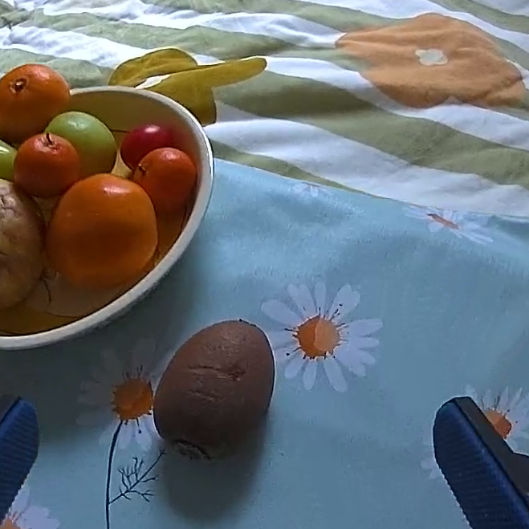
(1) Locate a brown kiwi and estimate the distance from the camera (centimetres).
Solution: 215,388, 19.9 cm
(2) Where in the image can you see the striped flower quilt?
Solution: 392,55
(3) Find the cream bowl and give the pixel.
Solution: 205,176
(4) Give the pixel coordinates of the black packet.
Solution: This photo doesn't show any black packet.
